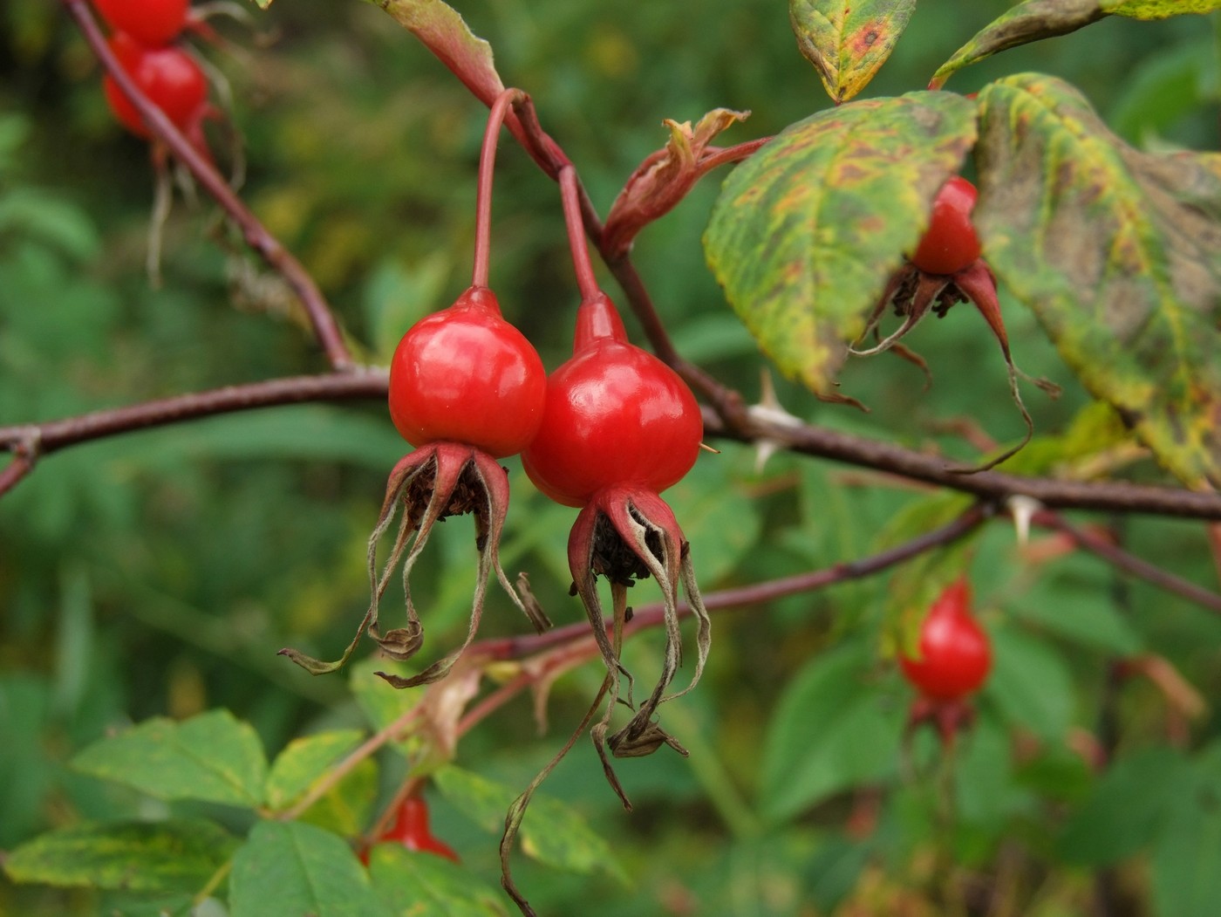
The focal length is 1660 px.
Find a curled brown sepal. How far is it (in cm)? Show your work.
Pixel: (624, 559)
Edges: (626, 486), (629, 806)
Apparent size = sqrt((629 - 626)^2 + (806 - 486)^2) = 320 px
True size ≈ 2.6 cm
Distance = focal length * true size / apparent size = 1660 * 2.6 / 320 = 13.5 cm
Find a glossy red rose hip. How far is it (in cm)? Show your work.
Pixel: (612, 416)
Edges: (583, 504), (612, 306)
Apparent size = sqrt((612 - 583)^2 + (504 - 306)^2) = 200 px
True size ≈ 1.6 cm
Distance = focal length * true size / apparent size = 1660 * 1.6 / 200 = 13.3 cm
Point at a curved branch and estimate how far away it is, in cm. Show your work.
Pixel: (747, 591)
Edges: (469, 650), (992, 514)
Apparent size = sqrt((992 - 469)^2 + (650 - 514)^2) = 540 px
True size ≈ 5.8 cm
Distance = focal length * true size / apparent size = 1660 * 5.8 / 540 = 17.8 cm
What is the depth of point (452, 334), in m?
0.13
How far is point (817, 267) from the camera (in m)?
0.11
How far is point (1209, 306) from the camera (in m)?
0.11
